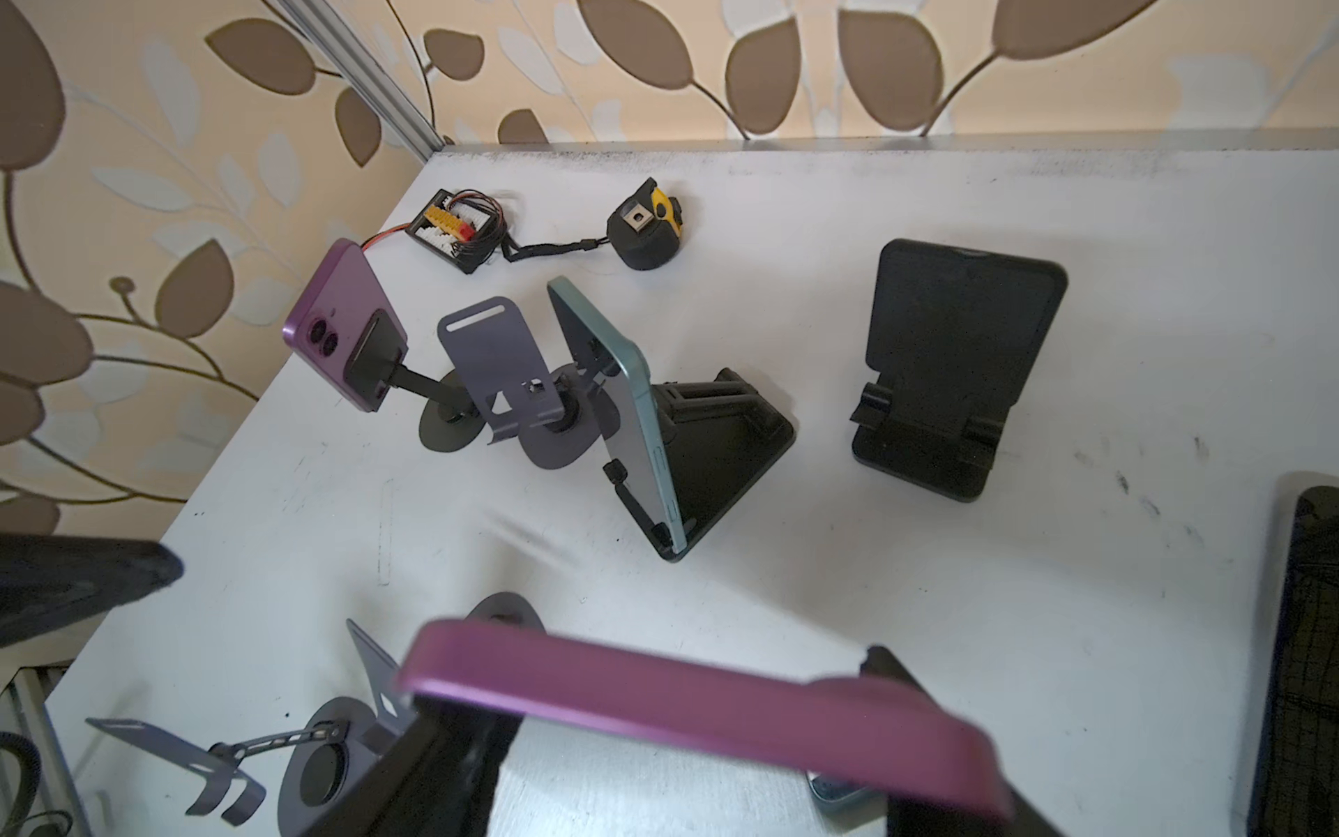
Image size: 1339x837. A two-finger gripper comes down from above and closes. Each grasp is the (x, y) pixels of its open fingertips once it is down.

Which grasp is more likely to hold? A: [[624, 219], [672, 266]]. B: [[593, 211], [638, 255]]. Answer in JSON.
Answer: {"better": "A", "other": "finger_hits_object"}

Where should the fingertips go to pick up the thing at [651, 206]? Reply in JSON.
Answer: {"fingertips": [[610, 264], [694, 209]]}

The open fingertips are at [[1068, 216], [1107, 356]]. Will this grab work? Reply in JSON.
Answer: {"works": false, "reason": "slips"}

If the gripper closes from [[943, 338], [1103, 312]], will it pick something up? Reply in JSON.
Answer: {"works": false, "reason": "slips"}

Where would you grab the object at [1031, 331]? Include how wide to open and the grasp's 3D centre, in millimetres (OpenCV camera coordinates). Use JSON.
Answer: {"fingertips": [[852, 306], [1081, 306]], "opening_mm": 89, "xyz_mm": [121, -42, 211]}

